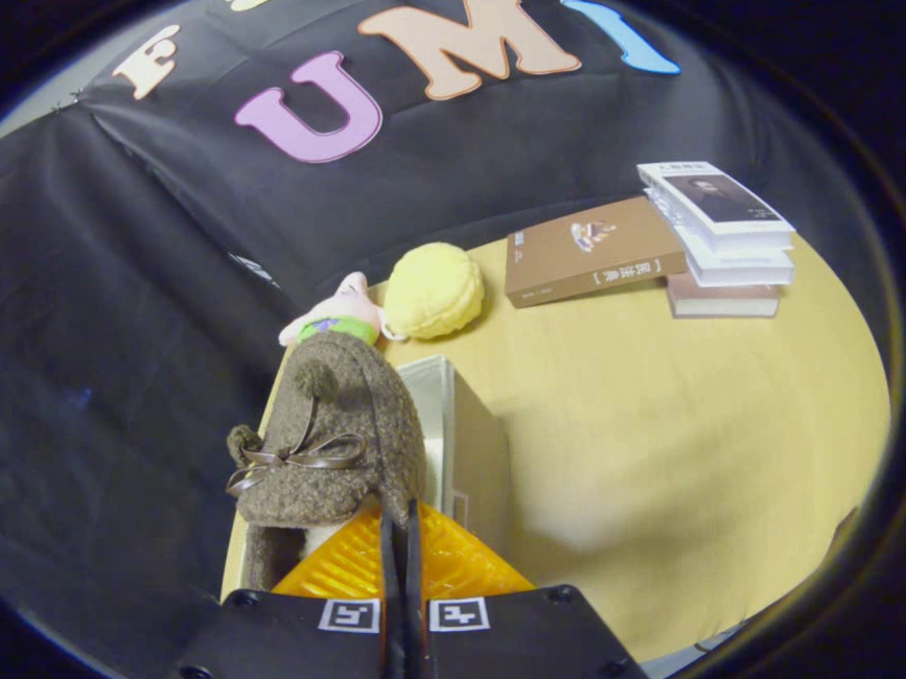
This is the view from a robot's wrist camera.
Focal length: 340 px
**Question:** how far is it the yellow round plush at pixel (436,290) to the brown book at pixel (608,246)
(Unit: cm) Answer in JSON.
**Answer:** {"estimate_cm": 27.0}

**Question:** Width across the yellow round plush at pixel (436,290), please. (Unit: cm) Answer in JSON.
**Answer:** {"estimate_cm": 15.2}

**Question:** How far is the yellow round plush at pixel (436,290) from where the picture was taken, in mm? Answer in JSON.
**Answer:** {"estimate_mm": 478}

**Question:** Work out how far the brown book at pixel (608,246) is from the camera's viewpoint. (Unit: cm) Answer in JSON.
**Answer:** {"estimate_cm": 39.4}

